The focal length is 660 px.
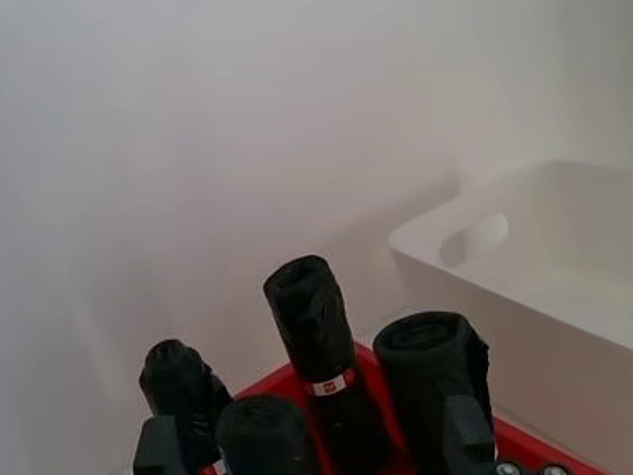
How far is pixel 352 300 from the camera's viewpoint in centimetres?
63.1

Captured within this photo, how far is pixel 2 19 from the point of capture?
16.69 inches

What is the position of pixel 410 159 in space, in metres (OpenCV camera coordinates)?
(0.089, -0.075, 0.630)

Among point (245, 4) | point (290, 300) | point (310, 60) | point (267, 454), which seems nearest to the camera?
point (267, 454)

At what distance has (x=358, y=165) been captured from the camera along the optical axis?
0.601 metres

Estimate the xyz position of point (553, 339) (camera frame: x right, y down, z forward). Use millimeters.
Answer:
(138, 59, 392)

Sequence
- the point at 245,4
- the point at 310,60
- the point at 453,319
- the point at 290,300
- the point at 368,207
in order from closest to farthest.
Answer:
the point at 453,319 → the point at 290,300 → the point at 245,4 → the point at 310,60 → the point at 368,207

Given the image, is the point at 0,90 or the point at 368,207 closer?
the point at 0,90

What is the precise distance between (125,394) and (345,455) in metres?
0.193

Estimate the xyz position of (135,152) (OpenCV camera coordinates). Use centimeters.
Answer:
(-13.8, -6.5, 49.2)

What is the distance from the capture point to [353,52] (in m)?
0.573

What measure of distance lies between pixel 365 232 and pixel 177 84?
22.7 cm

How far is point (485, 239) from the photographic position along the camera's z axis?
599 mm

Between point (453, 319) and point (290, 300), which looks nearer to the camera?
point (453, 319)

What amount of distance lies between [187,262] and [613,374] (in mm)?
319

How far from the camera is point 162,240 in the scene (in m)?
0.518

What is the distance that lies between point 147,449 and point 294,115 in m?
0.415

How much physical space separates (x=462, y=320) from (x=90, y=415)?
0.333 metres

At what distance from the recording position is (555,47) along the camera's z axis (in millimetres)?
697

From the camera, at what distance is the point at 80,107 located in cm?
46.3

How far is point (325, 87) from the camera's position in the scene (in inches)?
22.27

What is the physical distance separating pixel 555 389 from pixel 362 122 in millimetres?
285

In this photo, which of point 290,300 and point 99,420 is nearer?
point 290,300
